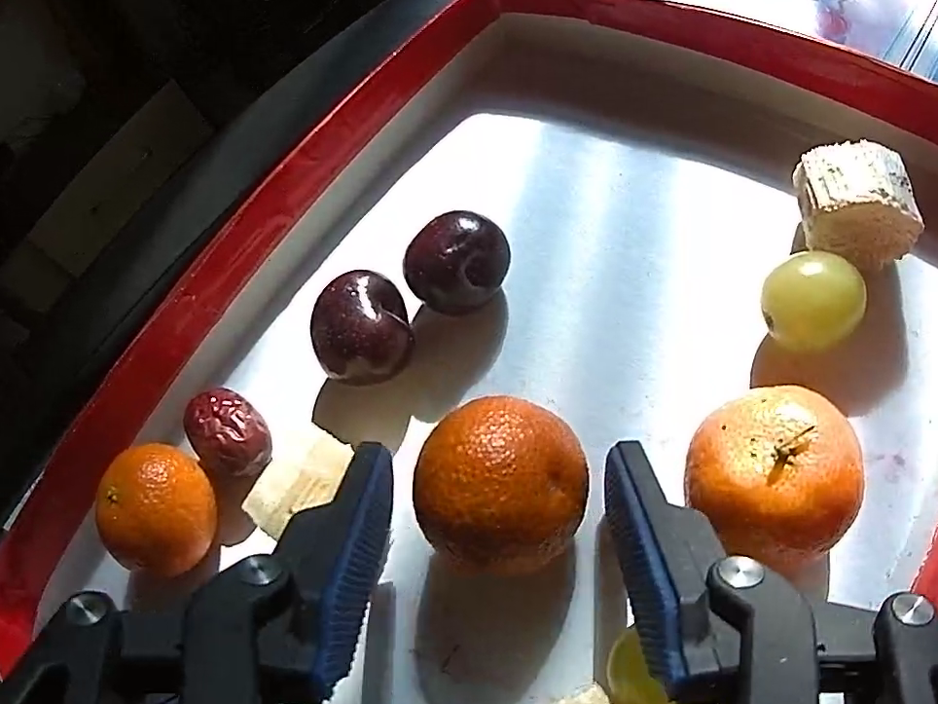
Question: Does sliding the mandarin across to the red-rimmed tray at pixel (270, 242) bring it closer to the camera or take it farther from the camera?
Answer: farther

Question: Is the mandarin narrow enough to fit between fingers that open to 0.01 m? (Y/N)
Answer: N

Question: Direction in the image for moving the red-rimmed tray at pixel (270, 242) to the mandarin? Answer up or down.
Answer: down

